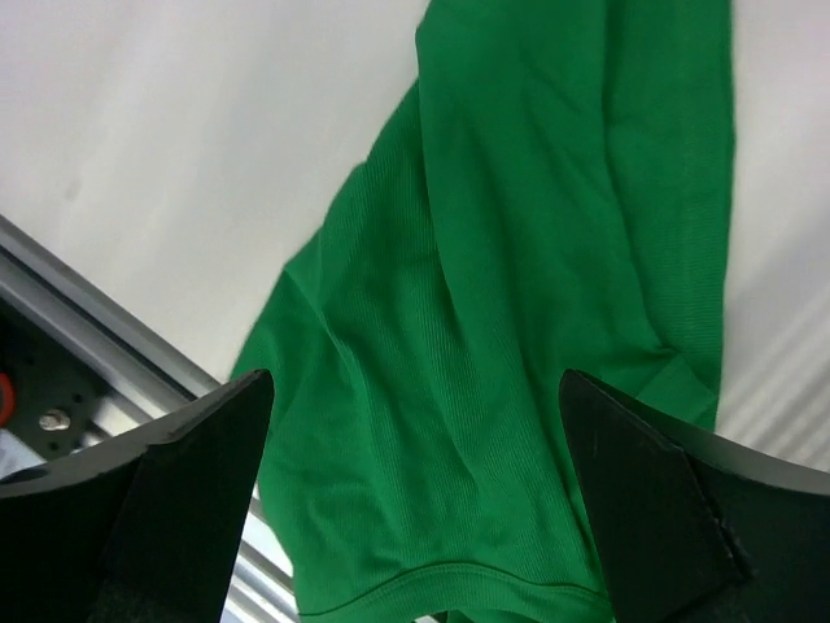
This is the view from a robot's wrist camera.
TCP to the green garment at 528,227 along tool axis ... 0.095 meters.
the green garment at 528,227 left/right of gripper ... Right.
